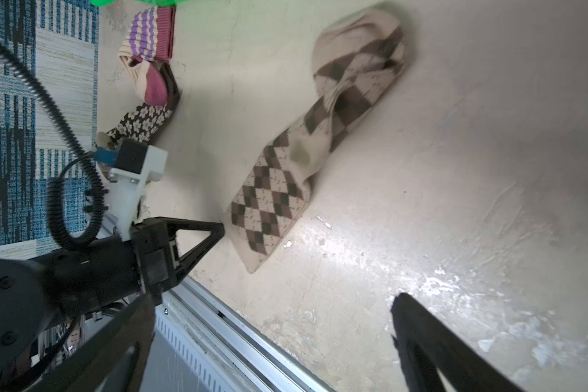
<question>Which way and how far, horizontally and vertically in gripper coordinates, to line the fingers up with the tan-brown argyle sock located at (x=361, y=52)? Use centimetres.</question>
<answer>The sideways and vertical offset from the gripper's axis to the tan-brown argyle sock located at (x=361, y=52) is 6.9 centimetres right and 7.8 centimetres up.</answer>
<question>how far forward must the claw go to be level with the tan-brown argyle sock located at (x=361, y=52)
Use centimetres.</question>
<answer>Moving straight along its axis, the tool tip reaches the level of the tan-brown argyle sock located at (x=361, y=52) after 15.3 centimetres.</answer>
